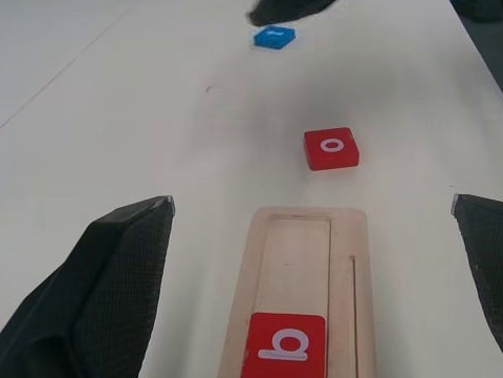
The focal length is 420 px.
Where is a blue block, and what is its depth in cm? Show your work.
Pixel: (276, 36)
Edges: (255, 34), (293, 39)
Apparent size = √((293 − 255)² + (39 − 34)²) = 38 px
Real size ≈ 3.9 cm
Depth = focal length × real size / apparent size = 420 × 3.9 / 38 = 43.1 cm
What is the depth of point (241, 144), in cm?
28.3
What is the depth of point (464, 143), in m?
0.26
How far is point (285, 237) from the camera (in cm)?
21.0
